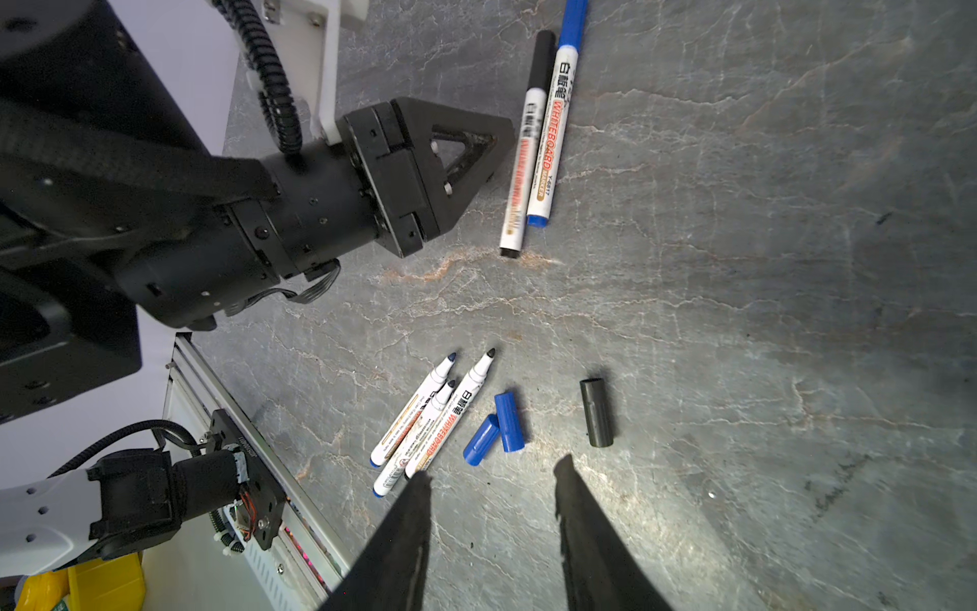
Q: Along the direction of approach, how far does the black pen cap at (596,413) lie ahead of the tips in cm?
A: 8.1 cm.
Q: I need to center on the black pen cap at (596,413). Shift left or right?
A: Right.
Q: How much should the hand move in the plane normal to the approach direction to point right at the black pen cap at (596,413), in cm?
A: 5.9 cm to the right, 5.5 cm down.
